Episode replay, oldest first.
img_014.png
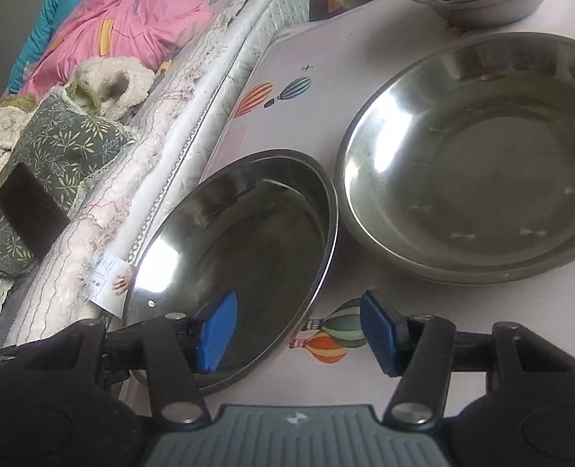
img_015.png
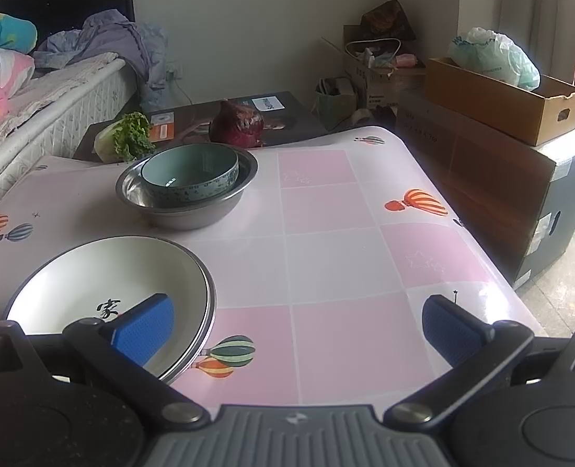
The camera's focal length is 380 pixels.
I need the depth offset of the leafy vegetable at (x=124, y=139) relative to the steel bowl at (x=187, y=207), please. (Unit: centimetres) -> roughly 25.6 centimetres
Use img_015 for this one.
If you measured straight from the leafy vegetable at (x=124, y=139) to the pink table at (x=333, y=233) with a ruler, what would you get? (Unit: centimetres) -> roughly 44.4 centimetres
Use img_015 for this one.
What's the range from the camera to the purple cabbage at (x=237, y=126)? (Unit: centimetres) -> roughly 66.2 centimetres
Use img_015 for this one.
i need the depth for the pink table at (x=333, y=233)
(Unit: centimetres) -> roughly 41.5 centimetres
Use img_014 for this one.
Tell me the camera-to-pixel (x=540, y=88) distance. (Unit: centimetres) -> roughly 21.3 centimetres
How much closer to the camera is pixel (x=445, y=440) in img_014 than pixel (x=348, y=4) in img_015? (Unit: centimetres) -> 164.4 centimetres
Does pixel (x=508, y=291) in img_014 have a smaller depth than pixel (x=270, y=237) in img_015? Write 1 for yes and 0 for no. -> 1
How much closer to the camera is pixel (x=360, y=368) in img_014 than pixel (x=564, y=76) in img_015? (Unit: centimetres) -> 84.5 centimetres
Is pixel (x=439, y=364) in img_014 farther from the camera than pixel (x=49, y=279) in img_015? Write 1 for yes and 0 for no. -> 0
